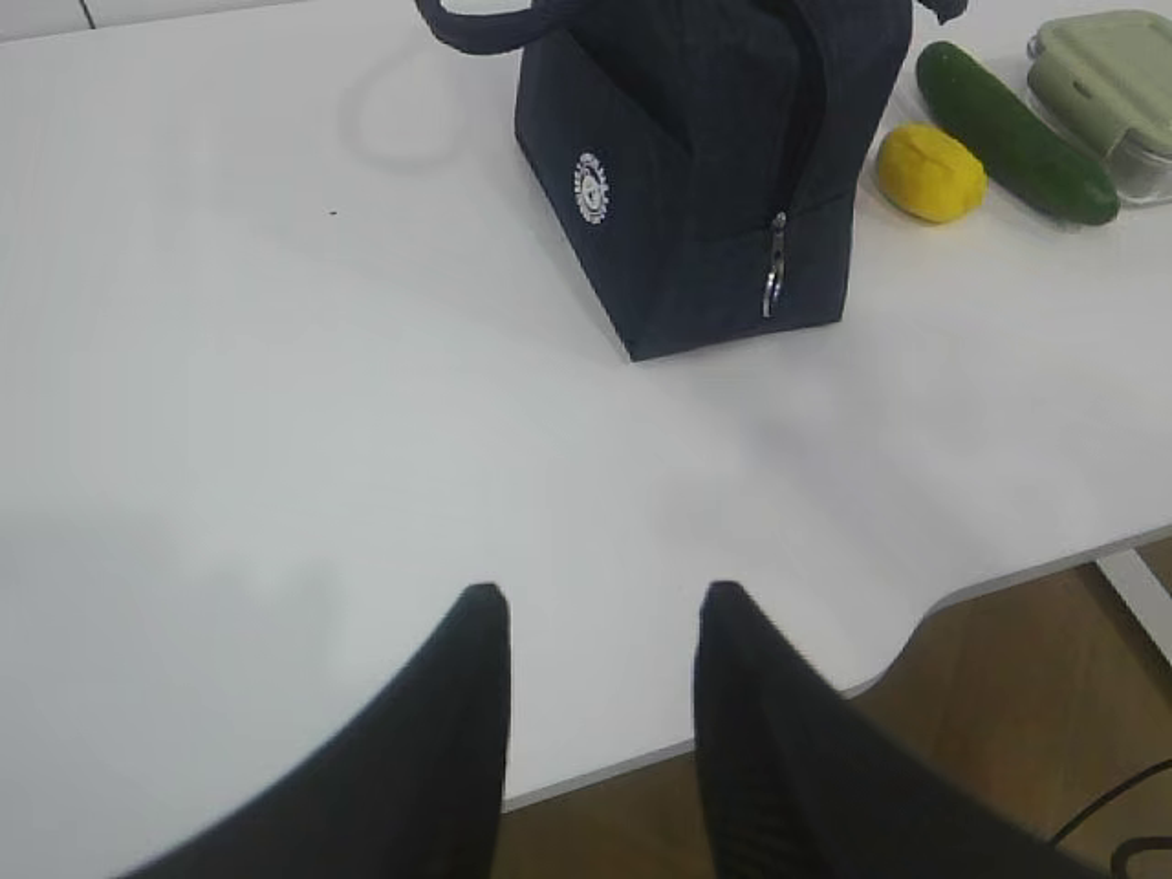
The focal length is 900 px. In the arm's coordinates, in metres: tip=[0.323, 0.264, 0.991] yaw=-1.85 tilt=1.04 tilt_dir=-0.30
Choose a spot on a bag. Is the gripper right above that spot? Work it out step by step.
Bag: at (705, 154)
Where the gripper would land: below the image
Error right in the image ~ 0.049 m
Error up in the image ~ 0.267 m
Image right, in the arm's axes = (cos(yaw), sin(yaw)) = (cos(-1.85), sin(-1.85)) = (-0.276, -0.961)
Image up, in the arm's axes = (-sin(yaw), cos(yaw)) = (0.961, -0.276)
Move = error right * image right + error up * image up = 0.049 * (-0.276, -0.961) + 0.267 * (0.961, -0.276) = (0.243, -0.121) m
Target = tip + move = (0.323, 0.264) + (0.243, -0.121) = (0.566, 0.143) m
Distance to move = sqrt(0.243**2 + (-0.121)**2) = 0.271 m
Lined up (within 0.02 m)? 0.271 >= 0.02, so no
